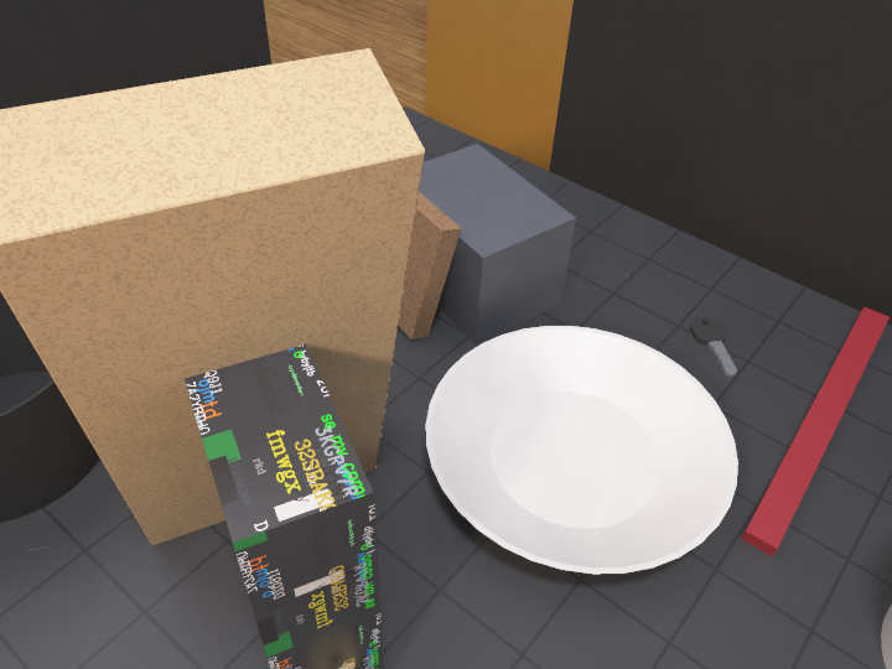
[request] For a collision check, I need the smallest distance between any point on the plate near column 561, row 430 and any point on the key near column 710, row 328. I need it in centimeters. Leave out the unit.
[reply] 4.2
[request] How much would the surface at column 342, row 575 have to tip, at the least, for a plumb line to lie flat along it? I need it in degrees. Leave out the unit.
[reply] 0
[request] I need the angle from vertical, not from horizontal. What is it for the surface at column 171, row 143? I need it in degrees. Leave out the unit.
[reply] 75
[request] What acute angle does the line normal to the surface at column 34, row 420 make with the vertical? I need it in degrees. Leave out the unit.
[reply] 80
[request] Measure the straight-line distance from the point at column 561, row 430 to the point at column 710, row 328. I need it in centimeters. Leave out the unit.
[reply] 13.1
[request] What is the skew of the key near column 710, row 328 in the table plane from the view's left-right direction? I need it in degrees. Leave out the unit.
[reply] 82
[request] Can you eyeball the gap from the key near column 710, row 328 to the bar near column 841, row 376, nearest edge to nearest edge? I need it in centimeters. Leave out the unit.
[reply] 4.4
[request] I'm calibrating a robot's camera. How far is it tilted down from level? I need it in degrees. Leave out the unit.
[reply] 45
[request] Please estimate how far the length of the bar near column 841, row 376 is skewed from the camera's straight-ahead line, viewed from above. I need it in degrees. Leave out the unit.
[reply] 35
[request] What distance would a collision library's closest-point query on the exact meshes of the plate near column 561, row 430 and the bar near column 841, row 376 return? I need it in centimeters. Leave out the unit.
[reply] 1.9
